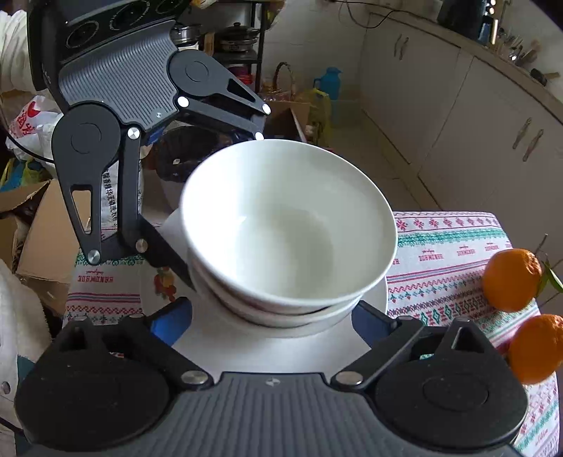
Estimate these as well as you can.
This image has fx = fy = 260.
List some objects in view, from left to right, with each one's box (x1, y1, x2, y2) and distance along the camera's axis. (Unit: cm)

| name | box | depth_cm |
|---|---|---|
| metal cooking pot | [170, 24, 201, 46] | 84.6 |
| black metal rack | [213, 0, 271, 94] | 107.8 |
| metal cooking pot | [220, 38, 257, 52] | 106.9 |
| cardboard box | [264, 101, 310, 142] | 93.9 |
| yellow plastic bag | [295, 88, 332, 147] | 108.5 |
| blue plastic jug | [313, 67, 342, 100] | 130.5 |
| white cabinet | [360, 19, 472, 171] | 99.0 |

